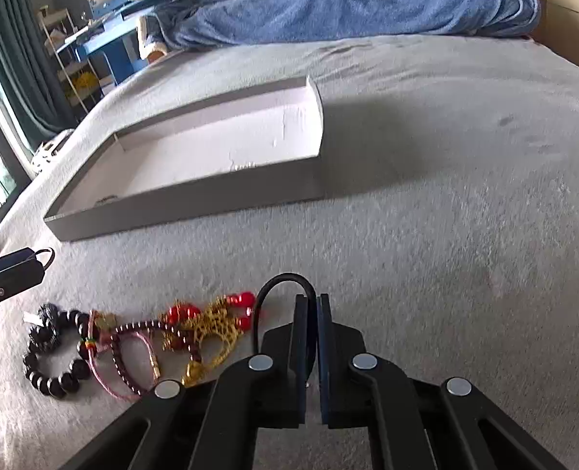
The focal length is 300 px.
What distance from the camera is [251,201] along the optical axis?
0.721 ft

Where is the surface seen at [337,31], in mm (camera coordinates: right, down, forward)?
(136, -622, 746)

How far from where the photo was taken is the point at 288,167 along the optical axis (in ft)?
0.643

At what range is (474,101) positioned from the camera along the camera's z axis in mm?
295

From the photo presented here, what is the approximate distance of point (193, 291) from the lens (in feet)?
0.600

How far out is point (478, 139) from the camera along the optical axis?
0.235 meters

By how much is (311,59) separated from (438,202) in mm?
460

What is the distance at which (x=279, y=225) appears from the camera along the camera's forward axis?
0.682 feet

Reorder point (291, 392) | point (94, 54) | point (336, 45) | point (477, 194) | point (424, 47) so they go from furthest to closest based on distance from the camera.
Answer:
point (94, 54) > point (336, 45) > point (424, 47) > point (477, 194) > point (291, 392)

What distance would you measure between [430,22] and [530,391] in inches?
36.37

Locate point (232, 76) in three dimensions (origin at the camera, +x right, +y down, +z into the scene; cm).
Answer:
(-11.9, -32.1, 53.6)

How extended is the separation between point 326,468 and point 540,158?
11.77 inches

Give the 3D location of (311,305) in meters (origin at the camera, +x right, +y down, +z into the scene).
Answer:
(0.009, 0.028, 0.117)

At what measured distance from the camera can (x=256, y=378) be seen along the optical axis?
72 millimetres

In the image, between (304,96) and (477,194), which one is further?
(304,96)

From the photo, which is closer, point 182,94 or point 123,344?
point 123,344

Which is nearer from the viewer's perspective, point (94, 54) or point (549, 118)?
point (549, 118)

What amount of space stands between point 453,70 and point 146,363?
559mm

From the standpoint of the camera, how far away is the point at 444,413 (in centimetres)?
5.8

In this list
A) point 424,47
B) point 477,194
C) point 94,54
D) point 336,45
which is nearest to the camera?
point 477,194

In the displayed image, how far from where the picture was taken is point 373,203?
8.02 inches

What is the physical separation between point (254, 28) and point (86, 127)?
0.616m

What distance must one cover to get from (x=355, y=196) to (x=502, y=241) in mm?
110
